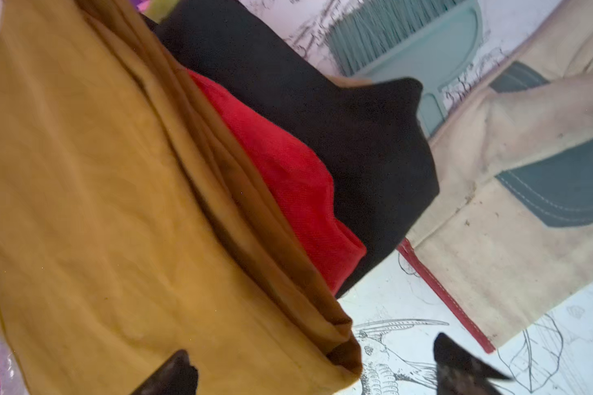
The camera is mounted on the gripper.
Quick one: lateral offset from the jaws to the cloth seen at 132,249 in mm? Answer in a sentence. Seen from the wrist camera, the cloth seen at 132,249 is offset from the fingertips by 105 mm to the left.
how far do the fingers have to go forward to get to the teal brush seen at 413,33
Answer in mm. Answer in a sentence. The remaining forward travel before the fingers are even with the teal brush seen at 413,33 is 220 mm.
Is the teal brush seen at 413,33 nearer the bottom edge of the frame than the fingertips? No.
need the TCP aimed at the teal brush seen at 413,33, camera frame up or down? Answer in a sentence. For the jaws to point directly at the teal brush seen at 413,33, the camera frame direction is up.
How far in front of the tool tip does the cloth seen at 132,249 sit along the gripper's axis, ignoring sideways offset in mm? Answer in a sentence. The remaining forward travel before the fingers are even with the cloth seen at 132,249 is 69 mm.
